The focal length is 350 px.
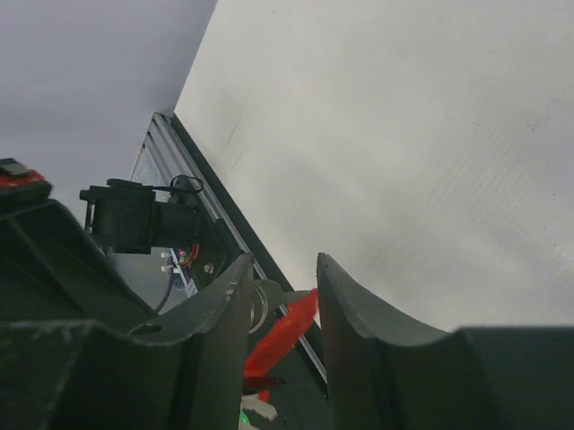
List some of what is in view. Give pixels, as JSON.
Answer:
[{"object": "red key", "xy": [285, 333]}]

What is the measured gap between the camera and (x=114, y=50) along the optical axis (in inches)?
23.54

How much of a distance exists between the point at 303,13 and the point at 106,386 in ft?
1.432

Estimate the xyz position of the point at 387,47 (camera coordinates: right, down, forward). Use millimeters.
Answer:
(86, -149, 301)

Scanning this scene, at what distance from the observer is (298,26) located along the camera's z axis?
396mm

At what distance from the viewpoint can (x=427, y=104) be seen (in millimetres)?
267

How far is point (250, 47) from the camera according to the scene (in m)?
0.464

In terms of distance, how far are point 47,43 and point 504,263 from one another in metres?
0.686

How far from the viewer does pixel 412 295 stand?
0.260 meters

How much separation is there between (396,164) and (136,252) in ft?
1.024

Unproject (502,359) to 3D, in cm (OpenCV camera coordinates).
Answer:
(2.0, 1.3, 3.2)

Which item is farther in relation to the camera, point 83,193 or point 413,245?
point 83,193

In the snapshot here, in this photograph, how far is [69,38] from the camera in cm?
55.8

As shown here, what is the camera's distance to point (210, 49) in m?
0.550

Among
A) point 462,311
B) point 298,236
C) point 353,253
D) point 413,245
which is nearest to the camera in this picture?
point 462,311

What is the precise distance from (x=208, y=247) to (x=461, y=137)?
1.095 feet

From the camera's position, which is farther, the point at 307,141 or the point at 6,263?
the point at 307,141

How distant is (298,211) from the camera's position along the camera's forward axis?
362 mm
